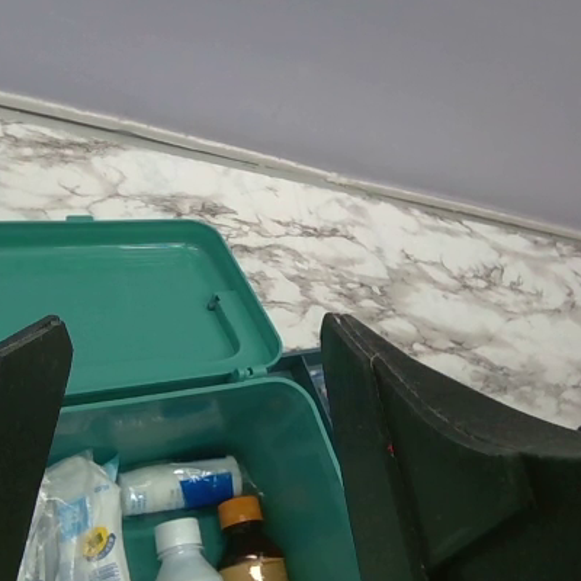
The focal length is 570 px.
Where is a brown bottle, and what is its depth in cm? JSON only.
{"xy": [250, 554], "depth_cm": 35.6}
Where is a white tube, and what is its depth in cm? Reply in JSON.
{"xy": [180, 485], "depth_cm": 38.0}
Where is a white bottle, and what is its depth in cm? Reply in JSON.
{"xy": [182, 561], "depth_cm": 34.5}
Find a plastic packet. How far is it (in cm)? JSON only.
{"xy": [79, 539], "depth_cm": 30.0}
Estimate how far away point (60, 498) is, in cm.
30.8
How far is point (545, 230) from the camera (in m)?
0.794
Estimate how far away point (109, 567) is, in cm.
29.6
